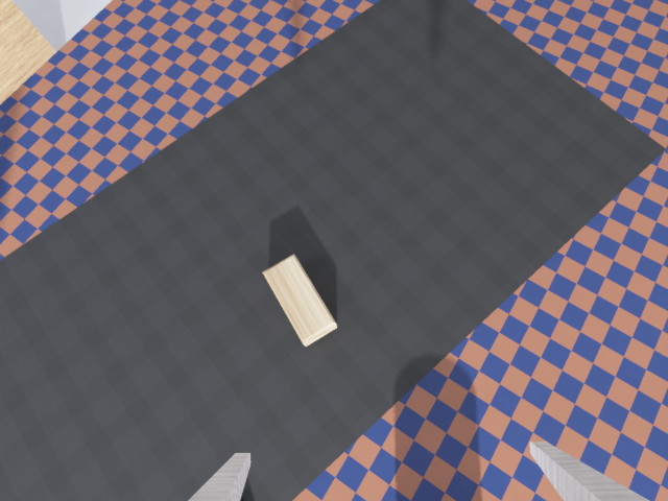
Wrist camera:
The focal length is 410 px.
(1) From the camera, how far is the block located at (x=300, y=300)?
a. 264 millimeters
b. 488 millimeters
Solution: a. 264 millimeters
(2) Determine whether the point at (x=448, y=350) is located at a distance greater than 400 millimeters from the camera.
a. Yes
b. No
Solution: b. No
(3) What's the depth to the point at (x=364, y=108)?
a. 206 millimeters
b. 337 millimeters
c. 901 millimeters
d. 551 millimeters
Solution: b. 337 millimeters
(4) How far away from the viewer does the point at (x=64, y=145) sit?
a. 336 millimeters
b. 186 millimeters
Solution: a. 336 millimeters
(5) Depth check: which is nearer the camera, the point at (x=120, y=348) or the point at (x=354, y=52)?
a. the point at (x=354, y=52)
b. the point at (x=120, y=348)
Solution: b. the point at (x=120, y=348)
